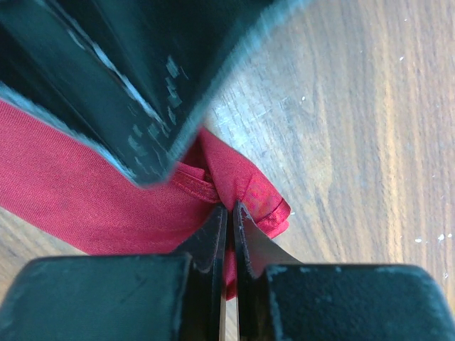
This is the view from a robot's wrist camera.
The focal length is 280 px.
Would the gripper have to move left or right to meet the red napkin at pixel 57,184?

left

